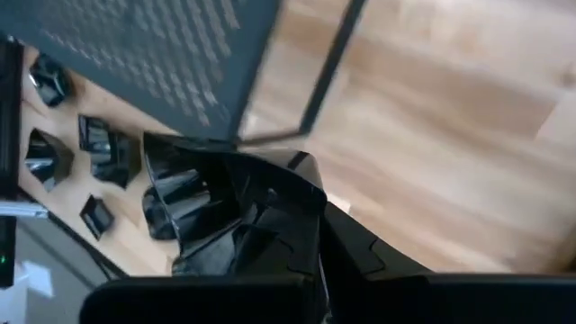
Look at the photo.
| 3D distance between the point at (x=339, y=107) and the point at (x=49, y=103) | 48.4 cm |
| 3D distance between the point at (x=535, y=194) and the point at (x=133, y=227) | 53.2 cm |
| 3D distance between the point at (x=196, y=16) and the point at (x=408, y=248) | 28.2 cm |
